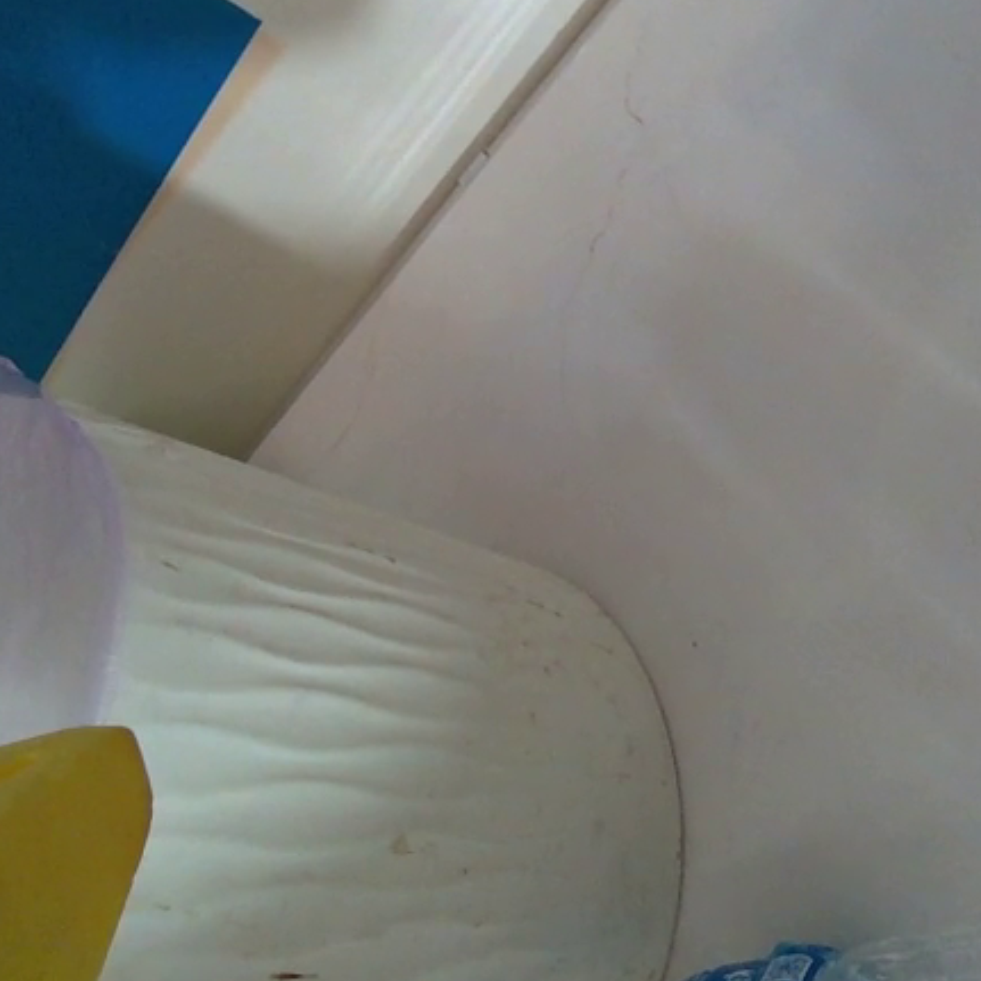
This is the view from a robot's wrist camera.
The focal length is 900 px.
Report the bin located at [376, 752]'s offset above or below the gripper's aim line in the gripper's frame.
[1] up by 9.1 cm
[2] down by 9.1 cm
[2]
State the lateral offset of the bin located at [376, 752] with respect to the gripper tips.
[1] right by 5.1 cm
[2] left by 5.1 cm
[2]
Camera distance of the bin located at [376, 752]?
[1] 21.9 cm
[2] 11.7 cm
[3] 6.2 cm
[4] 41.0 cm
[1]
